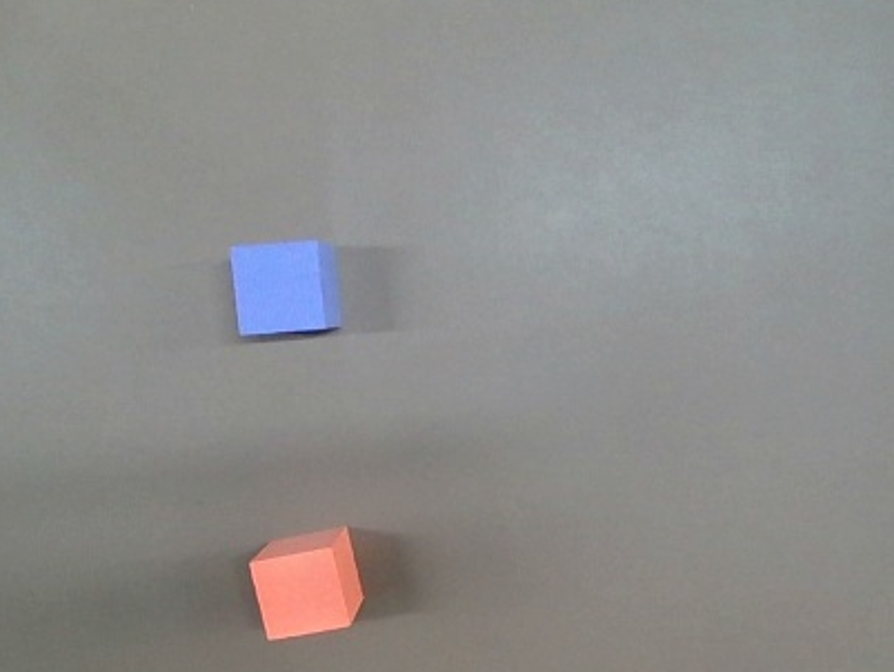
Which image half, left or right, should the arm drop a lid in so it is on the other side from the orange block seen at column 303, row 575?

Right.

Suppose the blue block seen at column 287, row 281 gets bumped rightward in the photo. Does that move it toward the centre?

Yes.

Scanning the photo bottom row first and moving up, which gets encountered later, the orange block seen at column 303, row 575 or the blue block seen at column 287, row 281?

The blue block.

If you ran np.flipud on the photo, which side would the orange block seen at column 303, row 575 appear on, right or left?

Left.

